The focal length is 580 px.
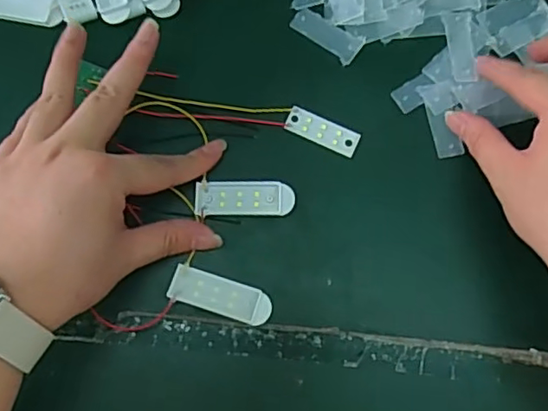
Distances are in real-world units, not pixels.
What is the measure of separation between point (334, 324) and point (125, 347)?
120mm

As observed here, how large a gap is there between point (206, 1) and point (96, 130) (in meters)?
0.128

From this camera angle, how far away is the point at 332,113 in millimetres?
363

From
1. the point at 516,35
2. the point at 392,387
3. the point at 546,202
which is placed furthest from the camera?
the point at 516,35

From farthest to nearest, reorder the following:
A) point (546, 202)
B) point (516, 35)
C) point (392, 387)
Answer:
point (516, 35) → point (392, 387) → point (546, 202)

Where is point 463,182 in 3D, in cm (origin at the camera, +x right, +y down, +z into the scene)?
(11.6, -1.5, 35.4)

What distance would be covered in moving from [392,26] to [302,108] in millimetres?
80

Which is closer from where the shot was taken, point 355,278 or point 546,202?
point 546,202

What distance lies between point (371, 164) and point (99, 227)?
0.544ft

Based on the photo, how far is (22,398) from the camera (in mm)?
328

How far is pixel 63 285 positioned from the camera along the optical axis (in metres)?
0.279

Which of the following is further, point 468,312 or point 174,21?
point 174,21

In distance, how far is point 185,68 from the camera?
370 mm

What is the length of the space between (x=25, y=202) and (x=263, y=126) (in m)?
0.146

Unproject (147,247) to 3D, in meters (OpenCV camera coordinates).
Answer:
(-0.069, 0.023, 0.319)

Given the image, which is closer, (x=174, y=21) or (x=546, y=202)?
(x=546, y=202)

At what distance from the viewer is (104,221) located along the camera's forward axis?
29.0 centimetres

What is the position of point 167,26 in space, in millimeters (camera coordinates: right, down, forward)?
(-70, -118, 375)

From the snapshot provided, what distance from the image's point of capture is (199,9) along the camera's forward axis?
0.377 metres

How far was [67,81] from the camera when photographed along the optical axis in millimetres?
325

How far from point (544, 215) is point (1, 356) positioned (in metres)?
0.261

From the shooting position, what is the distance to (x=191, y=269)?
1.109 feet

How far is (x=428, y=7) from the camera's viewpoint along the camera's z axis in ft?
1.212
